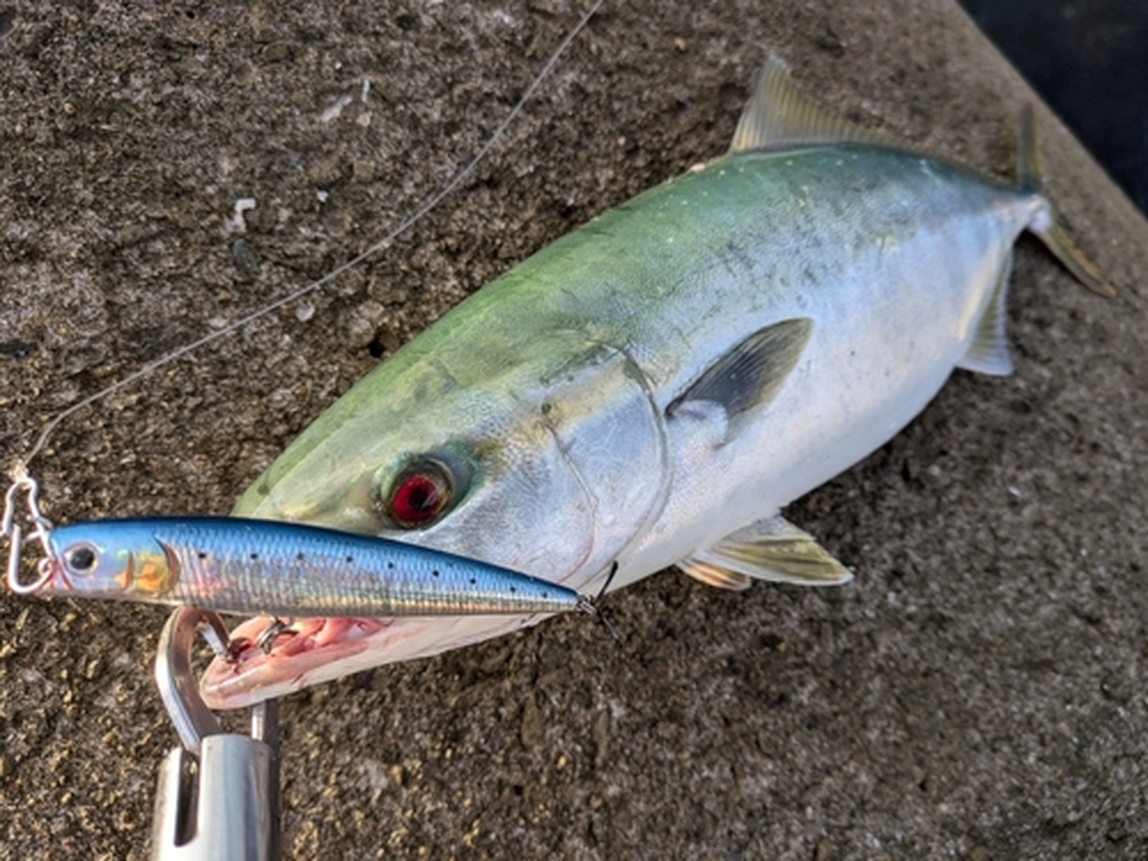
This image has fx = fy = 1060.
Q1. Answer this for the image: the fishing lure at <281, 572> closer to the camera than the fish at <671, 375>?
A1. Yes

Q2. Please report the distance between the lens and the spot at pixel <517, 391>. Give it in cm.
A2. Looks like 26.4 centimeters.

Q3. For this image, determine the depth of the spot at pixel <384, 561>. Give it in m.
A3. Around 0.221 meters.

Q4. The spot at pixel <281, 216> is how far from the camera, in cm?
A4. About 33.7 centimeters.

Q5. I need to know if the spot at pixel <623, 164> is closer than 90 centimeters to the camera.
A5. Yes

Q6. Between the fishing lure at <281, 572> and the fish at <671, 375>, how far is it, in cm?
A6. Straight line: 11.8 centimeters.

